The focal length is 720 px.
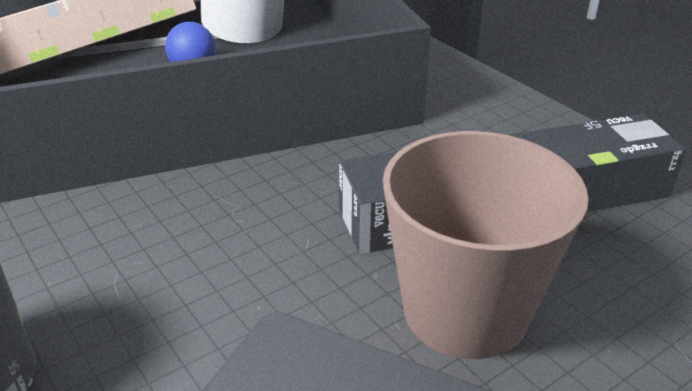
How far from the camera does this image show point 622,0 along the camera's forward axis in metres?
2.526

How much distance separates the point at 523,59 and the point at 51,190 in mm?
1885

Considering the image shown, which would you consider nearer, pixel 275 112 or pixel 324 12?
pixel 275 112

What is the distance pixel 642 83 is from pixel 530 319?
6.163 feet

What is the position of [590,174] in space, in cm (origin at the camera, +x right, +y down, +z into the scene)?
(14.4, -1.2, 42.6)

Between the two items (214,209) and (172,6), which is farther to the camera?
(172,6)

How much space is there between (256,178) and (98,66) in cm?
21.3

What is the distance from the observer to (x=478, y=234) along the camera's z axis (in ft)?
1.271

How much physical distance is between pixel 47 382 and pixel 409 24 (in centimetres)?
32.2

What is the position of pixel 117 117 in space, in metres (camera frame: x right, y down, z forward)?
(-0.141, -0.048, 0.446)

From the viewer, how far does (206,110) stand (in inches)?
18.25

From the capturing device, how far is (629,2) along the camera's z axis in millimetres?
2508

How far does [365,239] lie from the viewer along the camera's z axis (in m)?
0.407

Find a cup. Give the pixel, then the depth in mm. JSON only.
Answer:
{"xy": [481, 208], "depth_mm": 380}

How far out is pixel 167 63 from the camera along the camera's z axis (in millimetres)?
441

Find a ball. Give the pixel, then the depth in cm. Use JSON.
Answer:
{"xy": [189, 42], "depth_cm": 56.0}

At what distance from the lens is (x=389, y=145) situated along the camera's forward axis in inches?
19.93

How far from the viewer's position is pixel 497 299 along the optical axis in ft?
1.038

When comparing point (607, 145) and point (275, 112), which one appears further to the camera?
point (275, 112)
